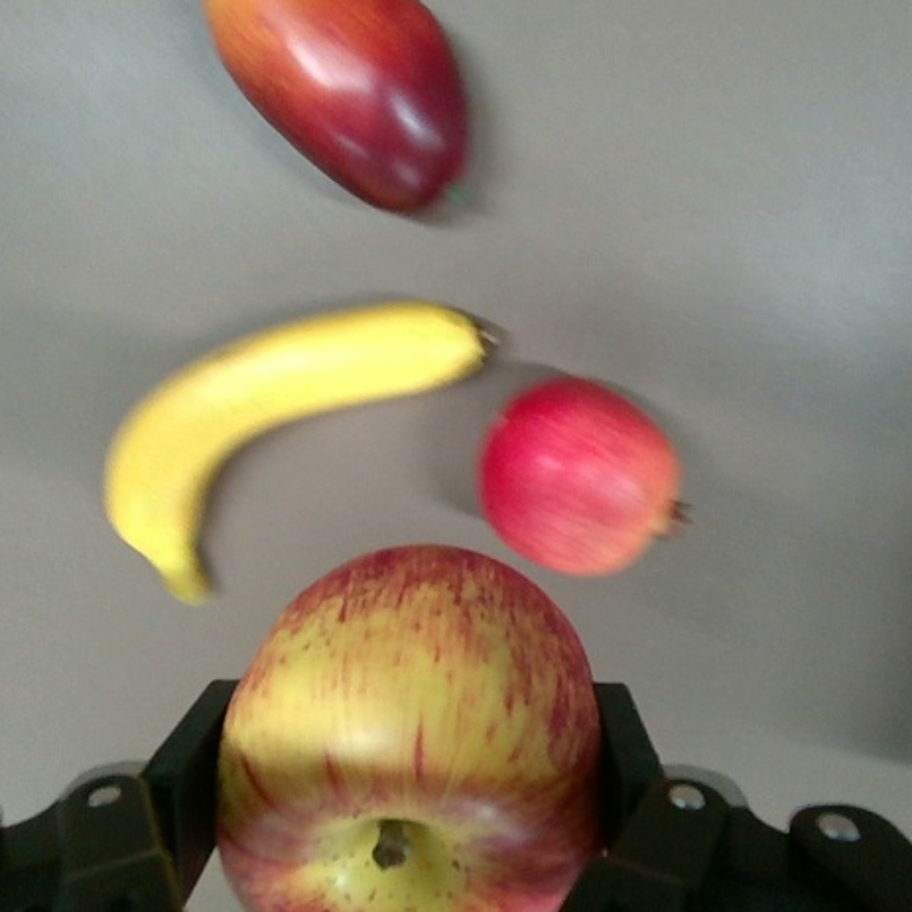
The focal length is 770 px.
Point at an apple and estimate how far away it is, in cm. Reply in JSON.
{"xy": [408, 751], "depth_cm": 11.8}
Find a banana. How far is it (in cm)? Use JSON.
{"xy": [329, 361], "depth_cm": 30.0}
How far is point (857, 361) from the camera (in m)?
0.335
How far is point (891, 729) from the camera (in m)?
0.394
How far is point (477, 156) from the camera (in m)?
0.311
